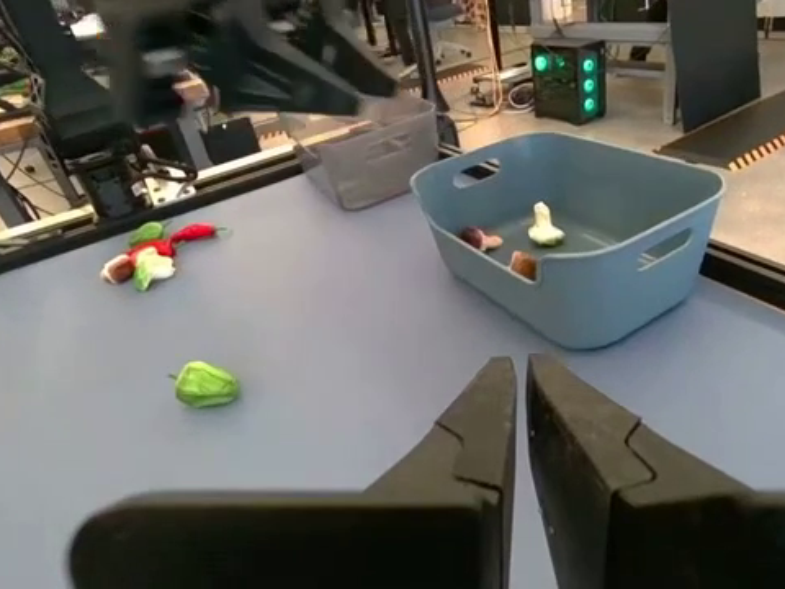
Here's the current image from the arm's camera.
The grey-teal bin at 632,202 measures 0.212 meters across.
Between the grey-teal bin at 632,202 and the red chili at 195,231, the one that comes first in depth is the grey-teal bin.
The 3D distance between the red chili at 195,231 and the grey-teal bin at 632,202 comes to 0.462 meters.
